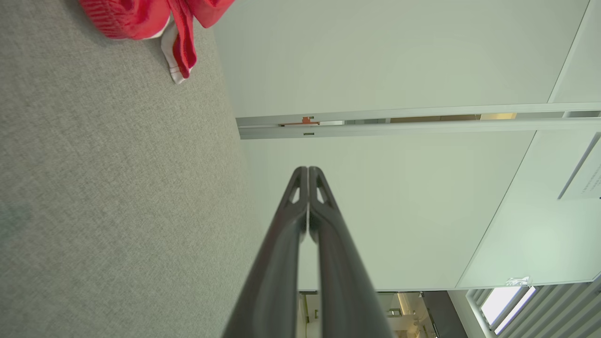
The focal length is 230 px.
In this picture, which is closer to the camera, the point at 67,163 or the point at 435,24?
the point at 67,163

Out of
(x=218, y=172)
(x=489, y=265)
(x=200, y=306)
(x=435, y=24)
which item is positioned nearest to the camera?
(x=200, y=306)

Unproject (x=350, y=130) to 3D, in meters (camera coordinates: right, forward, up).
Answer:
(0.161, 0.752, 0.100)

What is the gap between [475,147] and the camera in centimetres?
80.6

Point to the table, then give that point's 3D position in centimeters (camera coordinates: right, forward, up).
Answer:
(117, 188), at (-13.4, 16.3, -2.0)

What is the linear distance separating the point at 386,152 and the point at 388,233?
1.445 ft

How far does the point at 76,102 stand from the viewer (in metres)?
0.136

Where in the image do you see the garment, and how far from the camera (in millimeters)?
(155, 19), 153 millimeters

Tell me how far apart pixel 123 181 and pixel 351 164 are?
0.725m

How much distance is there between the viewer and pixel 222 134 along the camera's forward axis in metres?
0.345

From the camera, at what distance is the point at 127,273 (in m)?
0.169

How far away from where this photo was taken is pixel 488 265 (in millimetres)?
1198

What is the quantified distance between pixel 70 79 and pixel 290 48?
57.2cm

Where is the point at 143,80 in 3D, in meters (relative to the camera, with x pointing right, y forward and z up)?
(-0.133, 0.190, 0.067)

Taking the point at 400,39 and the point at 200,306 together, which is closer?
the point at 200,306

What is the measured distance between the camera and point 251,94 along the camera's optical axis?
0.702 metres

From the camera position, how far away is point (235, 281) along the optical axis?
36.5 cm

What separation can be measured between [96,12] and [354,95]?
639 mm

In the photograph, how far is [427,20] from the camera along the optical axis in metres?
0.581
